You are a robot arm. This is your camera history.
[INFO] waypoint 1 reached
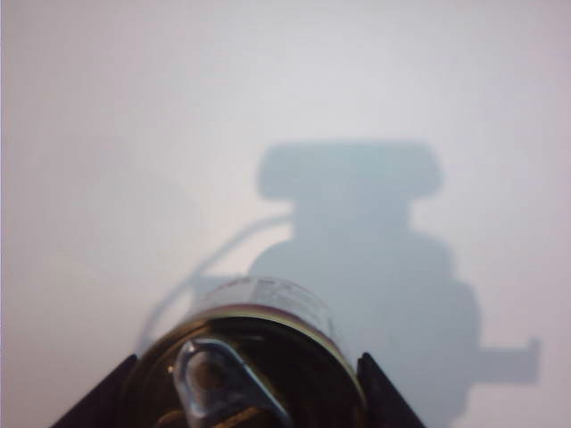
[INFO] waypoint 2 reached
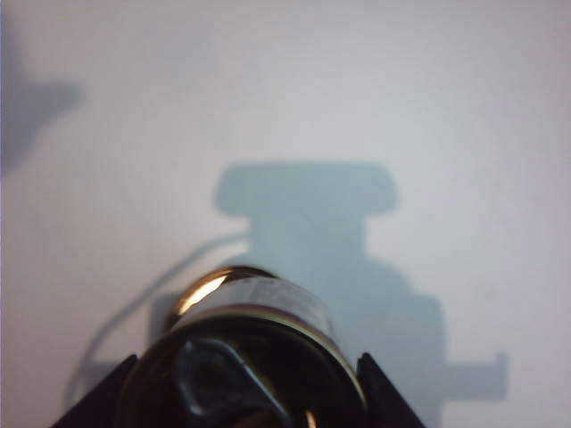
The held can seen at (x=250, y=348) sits 8.7 cm from the camera.
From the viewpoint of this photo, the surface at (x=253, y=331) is 8.7 cm away.
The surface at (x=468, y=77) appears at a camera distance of 20.5 cm.
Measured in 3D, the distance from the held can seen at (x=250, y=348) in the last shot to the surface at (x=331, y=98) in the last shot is 14.9 cm.
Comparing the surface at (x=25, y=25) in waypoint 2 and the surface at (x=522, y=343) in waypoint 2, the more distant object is the surface at (x=25, y=25) in waypoint 2.
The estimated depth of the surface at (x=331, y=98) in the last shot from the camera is 20.4 cm.
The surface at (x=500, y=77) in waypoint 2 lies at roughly 20.4 cm from the camera.
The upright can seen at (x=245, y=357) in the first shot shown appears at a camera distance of 8.3 cm.
